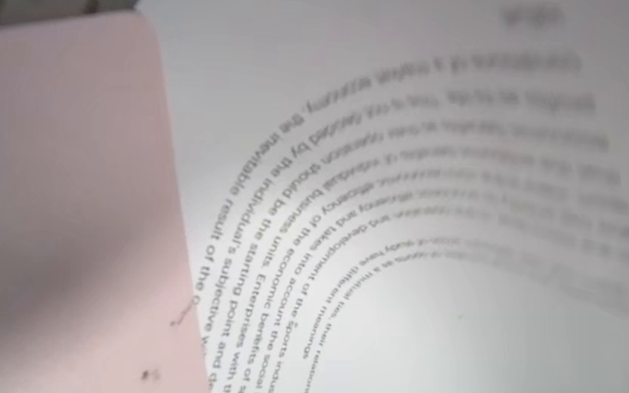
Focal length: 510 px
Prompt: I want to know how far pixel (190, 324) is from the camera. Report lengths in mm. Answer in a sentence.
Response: Its depth is about 110 millimetres.

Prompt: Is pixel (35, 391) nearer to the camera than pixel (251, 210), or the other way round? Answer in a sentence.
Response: I'd say pixel (35, 391).

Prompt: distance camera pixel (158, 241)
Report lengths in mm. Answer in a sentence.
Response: It's 100 millimetres away.

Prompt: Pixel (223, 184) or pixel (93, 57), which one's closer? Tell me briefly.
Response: Pixel (93, 57), it seems.

